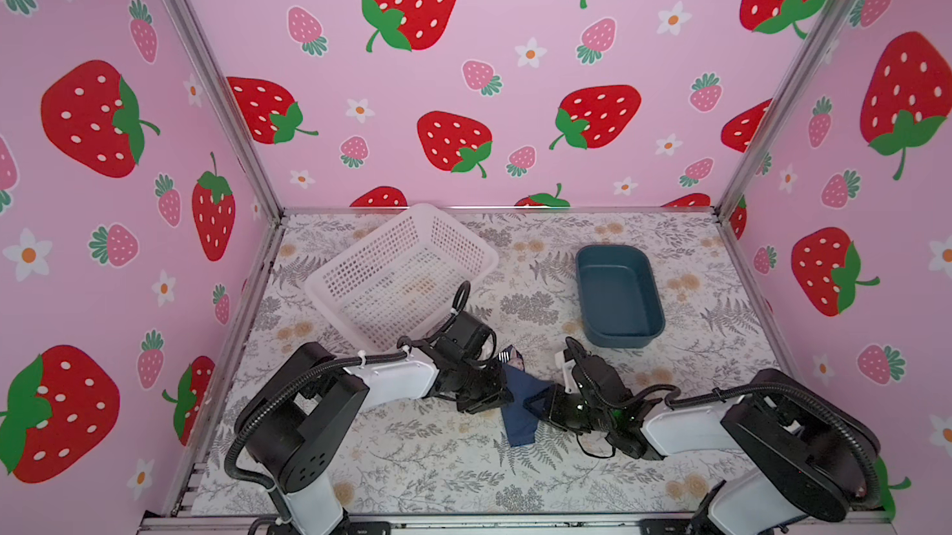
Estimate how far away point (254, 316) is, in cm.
105.1
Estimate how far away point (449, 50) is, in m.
0.961
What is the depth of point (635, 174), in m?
1.208
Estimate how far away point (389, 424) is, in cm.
88.6
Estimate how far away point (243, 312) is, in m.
1.100
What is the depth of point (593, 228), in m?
1.210
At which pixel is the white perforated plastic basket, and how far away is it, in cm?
(394, 286), 107.9 cm
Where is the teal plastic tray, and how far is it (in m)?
(617, 287), 1.084 m
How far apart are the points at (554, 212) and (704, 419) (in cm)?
76.0
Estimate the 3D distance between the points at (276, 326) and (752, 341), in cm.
102.1
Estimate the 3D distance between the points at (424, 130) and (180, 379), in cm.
71.6
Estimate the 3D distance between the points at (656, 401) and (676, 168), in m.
0.700
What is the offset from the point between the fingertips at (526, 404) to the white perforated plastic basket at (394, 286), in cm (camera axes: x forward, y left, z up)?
17.9, 28.2, 21.5
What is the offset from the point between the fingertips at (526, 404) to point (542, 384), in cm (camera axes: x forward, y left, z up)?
2.2, -3.4, 3.4
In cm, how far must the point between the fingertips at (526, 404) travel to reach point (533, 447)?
7.8
